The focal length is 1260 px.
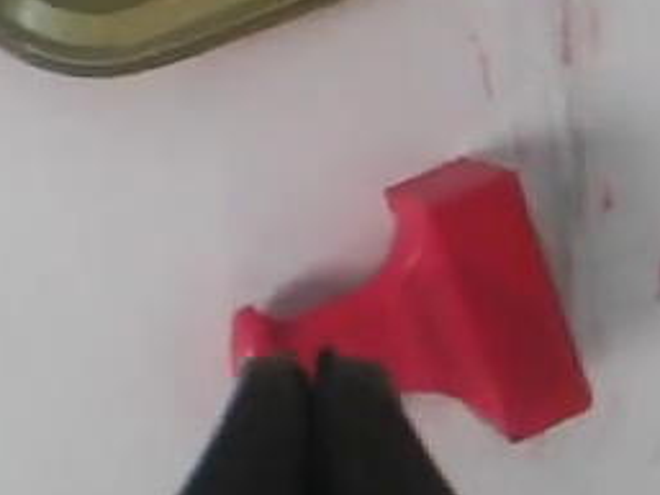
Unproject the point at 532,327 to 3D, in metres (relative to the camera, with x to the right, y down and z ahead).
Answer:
(0.032, 0.012, 0.206)

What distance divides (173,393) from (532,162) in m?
0.08

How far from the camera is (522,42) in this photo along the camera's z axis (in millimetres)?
224

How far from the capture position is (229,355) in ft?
0.68

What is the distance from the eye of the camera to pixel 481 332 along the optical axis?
0.665ft

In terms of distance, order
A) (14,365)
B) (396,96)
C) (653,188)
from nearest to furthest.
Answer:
1. (14,365)
2. (396,96)
3. (653,188)

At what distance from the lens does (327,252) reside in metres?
0.21

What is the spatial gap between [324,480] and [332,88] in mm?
125

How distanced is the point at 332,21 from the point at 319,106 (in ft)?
0.05

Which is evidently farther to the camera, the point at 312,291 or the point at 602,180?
the point at 602,180

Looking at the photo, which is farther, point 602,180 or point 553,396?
point 602,180

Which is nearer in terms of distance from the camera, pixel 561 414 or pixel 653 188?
pixel 561 414

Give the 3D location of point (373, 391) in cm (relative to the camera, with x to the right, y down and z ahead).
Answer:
(0.4, 1.2, 10.9)

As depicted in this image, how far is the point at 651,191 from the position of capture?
238 millimetres

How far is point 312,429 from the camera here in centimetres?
10.1

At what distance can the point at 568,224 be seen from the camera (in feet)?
0.76

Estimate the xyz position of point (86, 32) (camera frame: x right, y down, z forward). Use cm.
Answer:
(-3.8, -3.3, 19.1)

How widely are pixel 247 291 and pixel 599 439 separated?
74mm

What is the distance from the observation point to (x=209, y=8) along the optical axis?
0.652 feet

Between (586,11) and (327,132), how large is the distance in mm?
56

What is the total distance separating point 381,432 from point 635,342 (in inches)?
5.80

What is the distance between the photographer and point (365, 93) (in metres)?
0.21

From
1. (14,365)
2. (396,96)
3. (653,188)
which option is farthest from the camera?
(653,188)
